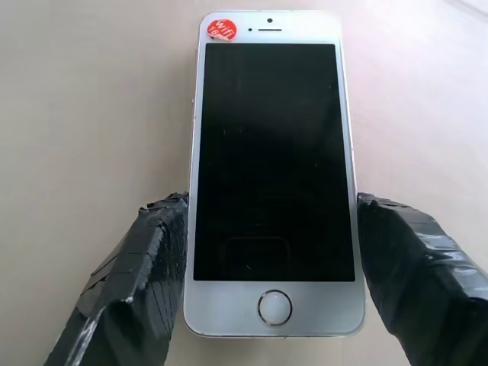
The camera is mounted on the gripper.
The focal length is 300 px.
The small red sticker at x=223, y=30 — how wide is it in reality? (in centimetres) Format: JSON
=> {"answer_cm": 1.1}
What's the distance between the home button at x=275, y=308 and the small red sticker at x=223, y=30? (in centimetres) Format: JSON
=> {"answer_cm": 10.0}
